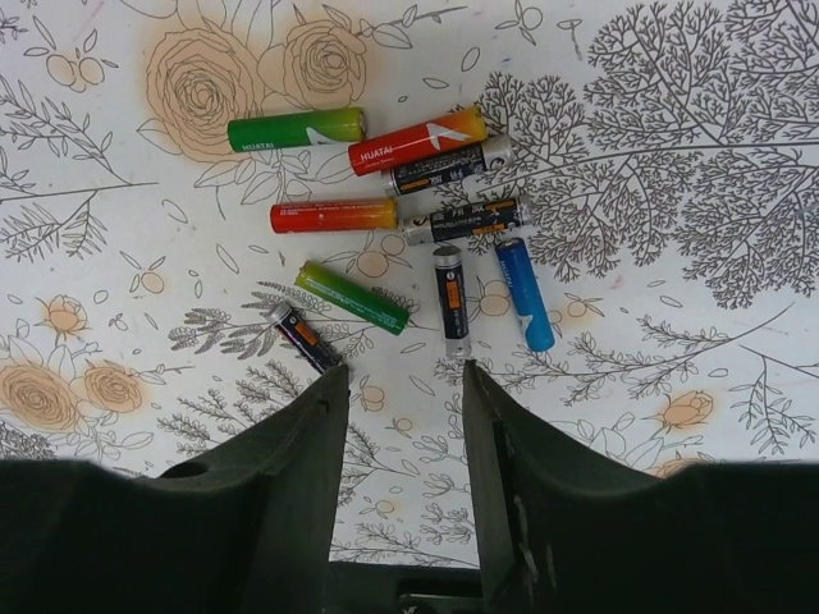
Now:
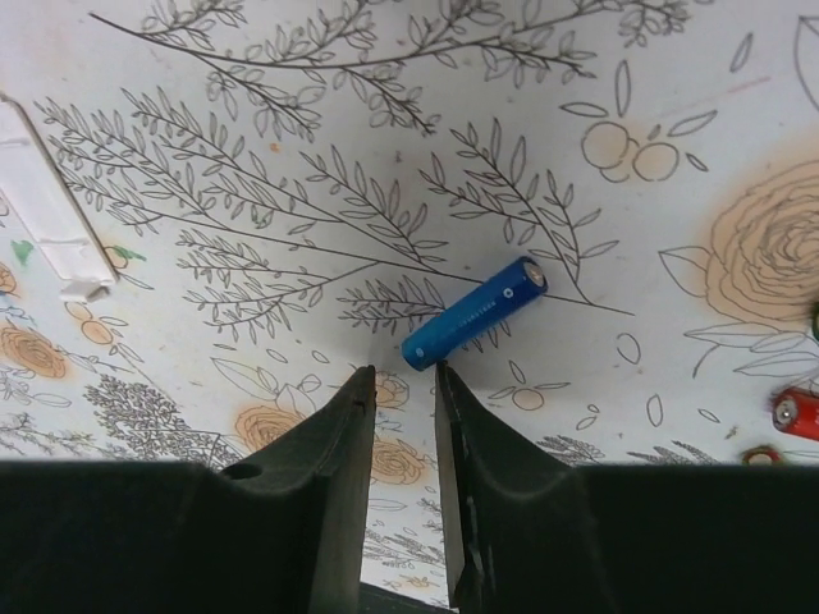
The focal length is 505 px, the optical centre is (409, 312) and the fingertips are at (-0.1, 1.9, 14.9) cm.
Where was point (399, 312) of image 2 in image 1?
[36, 237]
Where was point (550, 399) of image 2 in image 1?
[165, 276]
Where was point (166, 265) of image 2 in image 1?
out of view
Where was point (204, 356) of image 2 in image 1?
out of view
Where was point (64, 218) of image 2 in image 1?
out of view
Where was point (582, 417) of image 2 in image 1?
[193, 284]
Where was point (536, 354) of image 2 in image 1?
[131, 239]
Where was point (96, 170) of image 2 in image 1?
out of view
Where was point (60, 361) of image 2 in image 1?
out of view
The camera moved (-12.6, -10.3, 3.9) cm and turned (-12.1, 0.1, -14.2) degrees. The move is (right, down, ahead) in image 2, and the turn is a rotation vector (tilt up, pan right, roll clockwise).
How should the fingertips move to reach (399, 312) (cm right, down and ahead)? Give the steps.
Match in image 1: (36, 237)
Lens distortion: small
With the camera's turn undone = (36, 237) rotated by (12.1, -0.1, 14.2) degrees = (52, 24)
Disparity in x = 52 - 399 = -347 px
Pixels from centre = 52 - 409 = -357 px
Depth = (focal length * move right - pixels from centre * move ahead) / disparity = (505 * (-12.6) - (-357) * 3.9) / (-347) = (-6363 - (-1392.3)) / (-347) = -4970.7 / (-347) = 14.3 cm
Right of the camera = (x - centre x) * depth / focal length = (399 - 409) * 14.3 / 505 = -0.3 cm
Down from the camera = (y - centre y) * depth / focal length = (312 - 312) * 14.3 / 505 = 0.0 cm
Offset = (right, down, depth) - fingertips = (-0.3, 0.0, 14.3) - (-0.1, 1.9, 14.9) = (-0.2, -1.9, -0.6) cm
Would the fingertips close on that exact spot? maybe
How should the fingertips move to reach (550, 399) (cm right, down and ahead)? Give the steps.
Match in image 1: (165, 276)
Lens distortion: small
With the camera's turn undone = (165, 276) rotated by (12.1, -0.1, 14.2) degrees = (182, 103)
Disparity in x = 182 - 550 = -368 px
Pixels from centre = 182 - 409 = -227 px
Depth = (focal length * move right - pixels from centre * move ahead) / disparity = (505 * (-12.6) - (-227) * 3.9) / (-368) = (-6363 - (-885.3)) / (-368) = -5477.7 / (-368) = 14.9 cm
Right of the camera = (x - centre x) * depth / focal length = (550 - 409) * 14.9 / 505 = 4.2 cm
Down from the camera = (y - centre y) * depth / focal length = (399 - 312) * 14.9 / 505 = 2.6 cm
Offset = (right, down, depth) - fingertips = (4.2, 2.6, 14.9) - (-0.1, 1.9, 14.9) = (4.3, 0.7, 0.0) cm
Would the fingertips close on that exact spot? maybe
